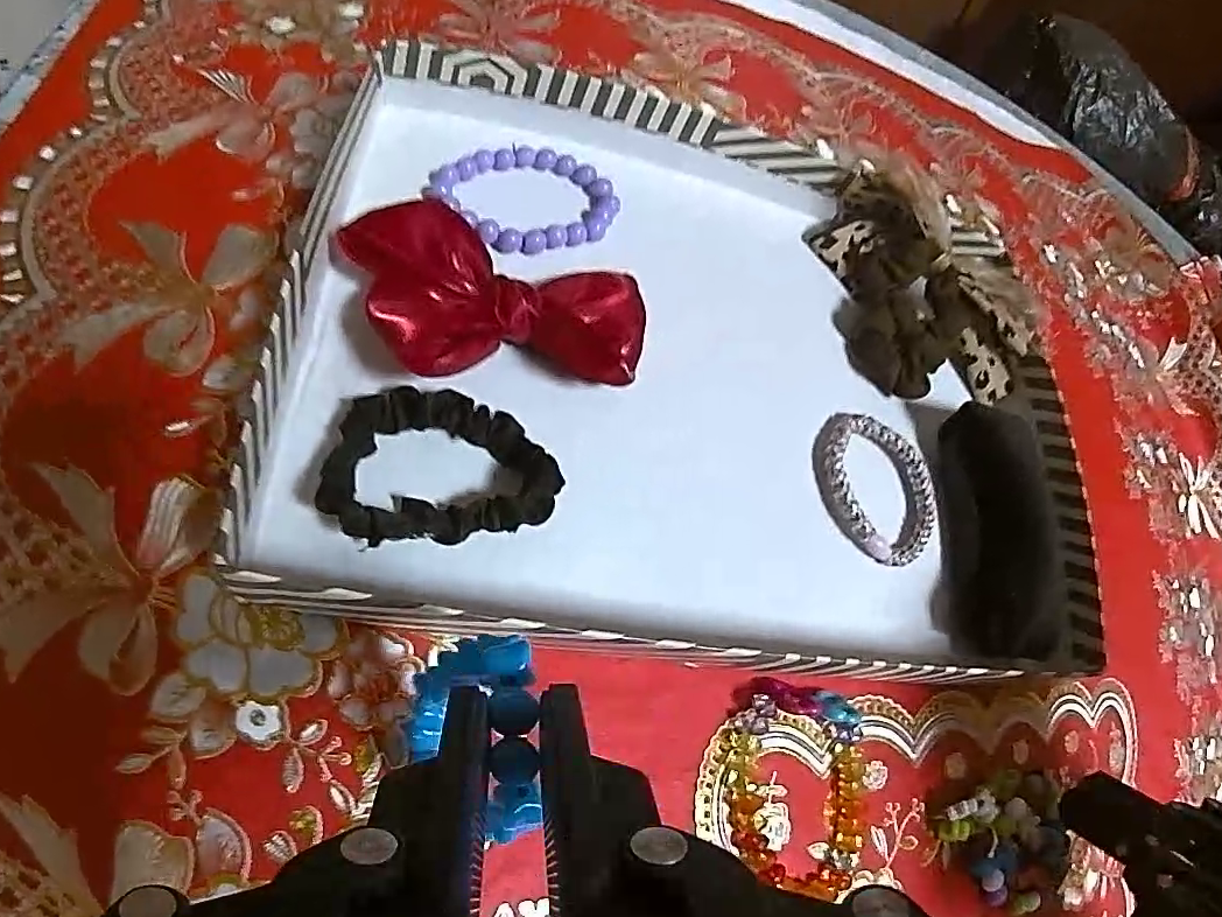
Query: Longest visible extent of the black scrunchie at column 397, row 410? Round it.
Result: approximately 7 cm
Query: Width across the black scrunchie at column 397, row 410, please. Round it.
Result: approximately 5 cm
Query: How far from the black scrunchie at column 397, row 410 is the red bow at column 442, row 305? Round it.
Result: approximately 4 cm
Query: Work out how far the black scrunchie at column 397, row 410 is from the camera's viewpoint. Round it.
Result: approximately 22 cm
